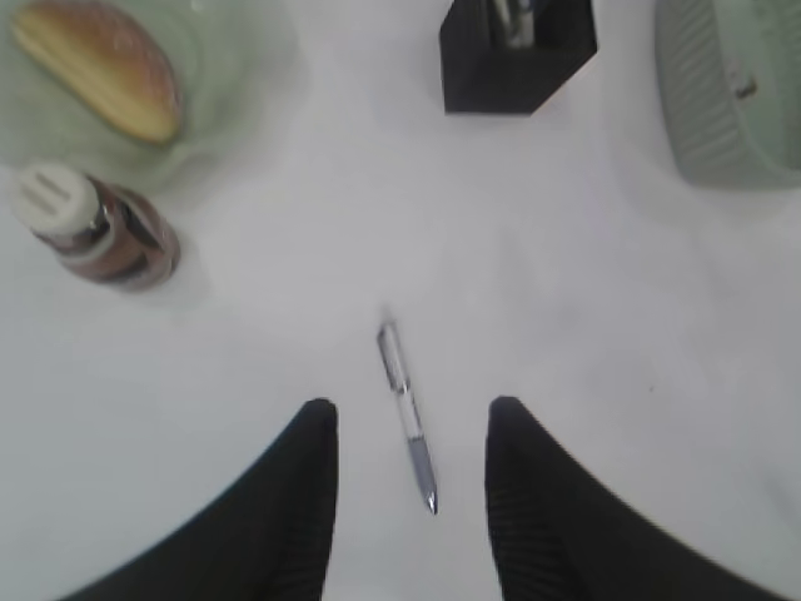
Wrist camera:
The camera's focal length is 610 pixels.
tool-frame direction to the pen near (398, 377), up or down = down
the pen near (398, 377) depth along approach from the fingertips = 27.4 centimetres
